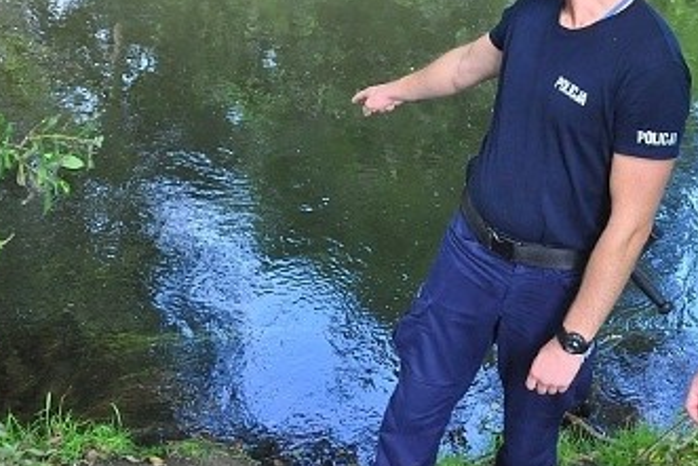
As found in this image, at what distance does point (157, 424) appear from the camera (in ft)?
17.0

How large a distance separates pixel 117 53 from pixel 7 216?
2665mm

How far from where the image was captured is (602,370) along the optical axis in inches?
229

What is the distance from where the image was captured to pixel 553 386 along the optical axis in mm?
3060

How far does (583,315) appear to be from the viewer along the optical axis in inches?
116

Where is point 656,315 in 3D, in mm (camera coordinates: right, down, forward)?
(1681, 454, 6268)

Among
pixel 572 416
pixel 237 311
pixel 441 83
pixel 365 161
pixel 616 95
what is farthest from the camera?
pixel 365 161

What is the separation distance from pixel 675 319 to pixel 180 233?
9.17ft

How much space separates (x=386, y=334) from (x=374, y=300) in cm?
32

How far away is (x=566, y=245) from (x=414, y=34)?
7285 millimetres

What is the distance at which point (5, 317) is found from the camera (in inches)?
230

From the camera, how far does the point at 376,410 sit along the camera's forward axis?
5.39 metres

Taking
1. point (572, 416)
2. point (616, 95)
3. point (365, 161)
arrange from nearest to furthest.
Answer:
point (616, 95)
point (572, 416)
point (365, 161)

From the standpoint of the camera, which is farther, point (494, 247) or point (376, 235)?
point (376, 235)

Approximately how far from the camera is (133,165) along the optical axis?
7.35 meters

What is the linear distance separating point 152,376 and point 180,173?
2.06 meters

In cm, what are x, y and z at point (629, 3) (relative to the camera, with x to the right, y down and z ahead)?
(71, -58, 288)

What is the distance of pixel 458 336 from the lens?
321cm

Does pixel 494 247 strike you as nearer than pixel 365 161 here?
Yes

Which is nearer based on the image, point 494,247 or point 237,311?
point 494,247

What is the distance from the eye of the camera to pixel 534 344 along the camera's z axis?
316 centimetres

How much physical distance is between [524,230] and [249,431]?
2.53 meters

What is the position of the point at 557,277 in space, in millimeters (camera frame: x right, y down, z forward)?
(552, 119, 3059)
